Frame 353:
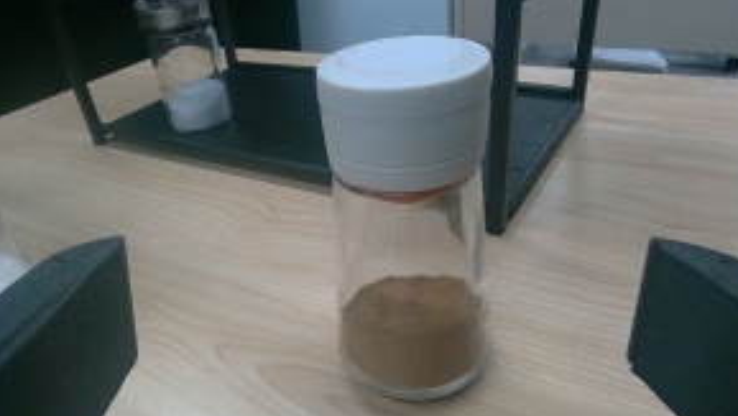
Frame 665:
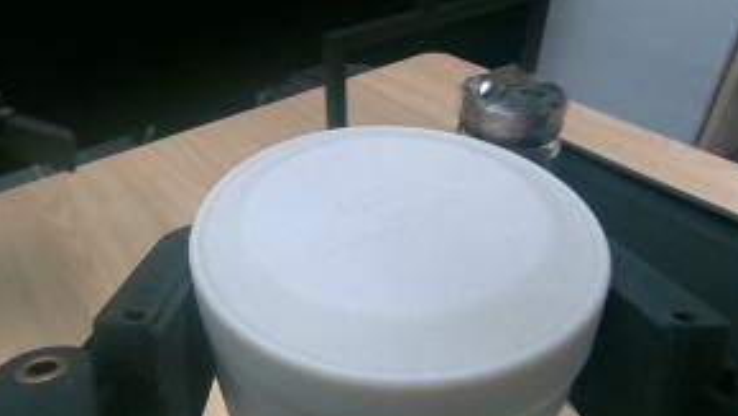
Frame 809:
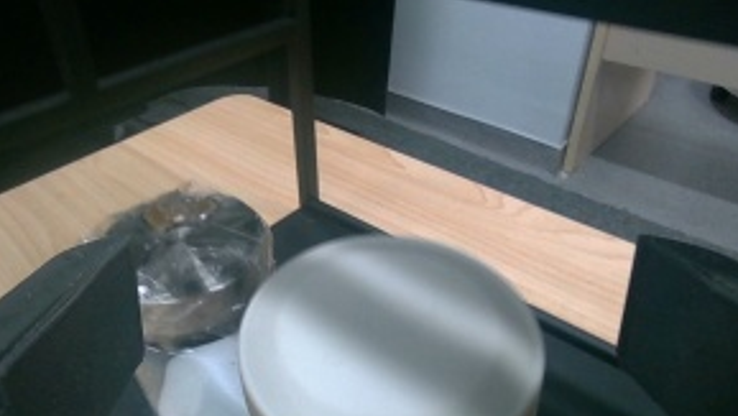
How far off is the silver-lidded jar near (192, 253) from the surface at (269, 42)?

~13.7cm.

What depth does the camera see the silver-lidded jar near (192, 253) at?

~16.1cm.

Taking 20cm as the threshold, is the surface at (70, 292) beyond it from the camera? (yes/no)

No.

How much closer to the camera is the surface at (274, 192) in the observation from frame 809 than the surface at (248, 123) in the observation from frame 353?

10.3cm.

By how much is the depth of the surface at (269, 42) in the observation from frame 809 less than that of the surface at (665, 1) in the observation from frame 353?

121.3cm.

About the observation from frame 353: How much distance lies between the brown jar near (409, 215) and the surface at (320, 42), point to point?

~191.7cm.

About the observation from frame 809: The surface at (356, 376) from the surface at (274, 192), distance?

~33.9cm.

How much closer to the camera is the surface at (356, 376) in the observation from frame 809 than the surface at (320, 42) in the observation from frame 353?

192.1cm.

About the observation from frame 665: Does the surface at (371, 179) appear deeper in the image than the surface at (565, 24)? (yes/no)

No.

